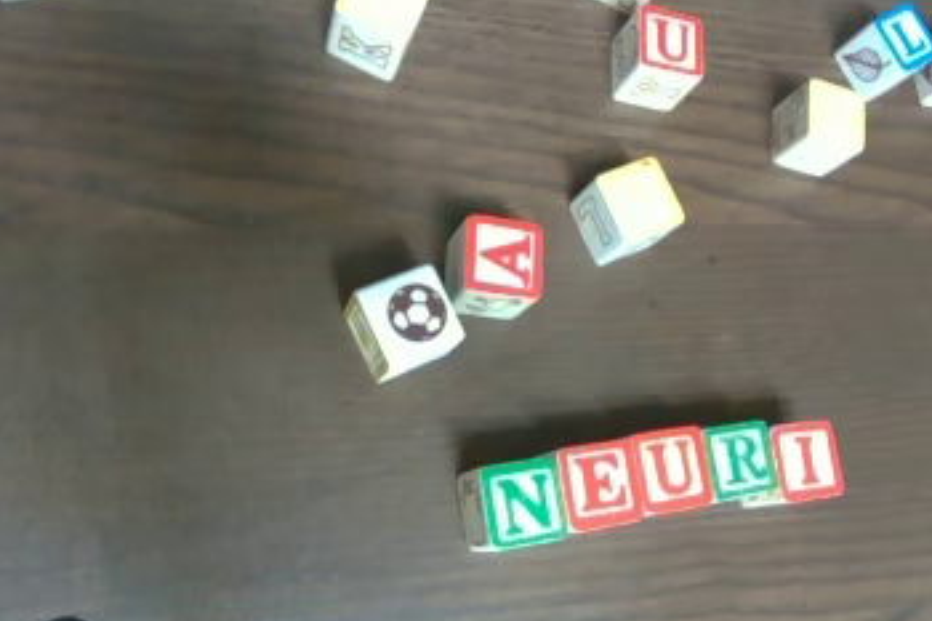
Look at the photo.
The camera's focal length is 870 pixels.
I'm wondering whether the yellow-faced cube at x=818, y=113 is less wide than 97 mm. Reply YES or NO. YES
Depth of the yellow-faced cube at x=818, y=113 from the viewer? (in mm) 385
